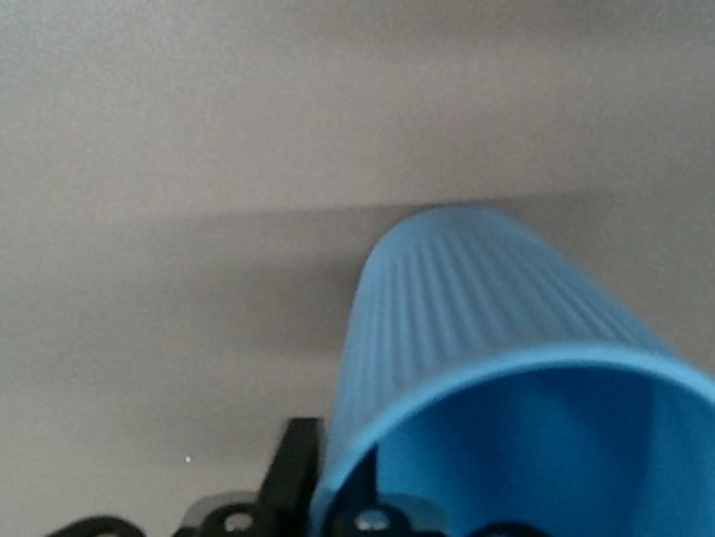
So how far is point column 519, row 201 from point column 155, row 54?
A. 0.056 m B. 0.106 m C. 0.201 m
B.
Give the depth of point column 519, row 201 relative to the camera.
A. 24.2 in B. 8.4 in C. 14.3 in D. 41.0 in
B.
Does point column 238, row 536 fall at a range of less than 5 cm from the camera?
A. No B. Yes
A.
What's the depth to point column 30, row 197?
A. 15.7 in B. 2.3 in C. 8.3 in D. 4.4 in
C.
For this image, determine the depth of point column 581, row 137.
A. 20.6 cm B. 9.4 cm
A.
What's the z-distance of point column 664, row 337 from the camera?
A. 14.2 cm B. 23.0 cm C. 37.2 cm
B.
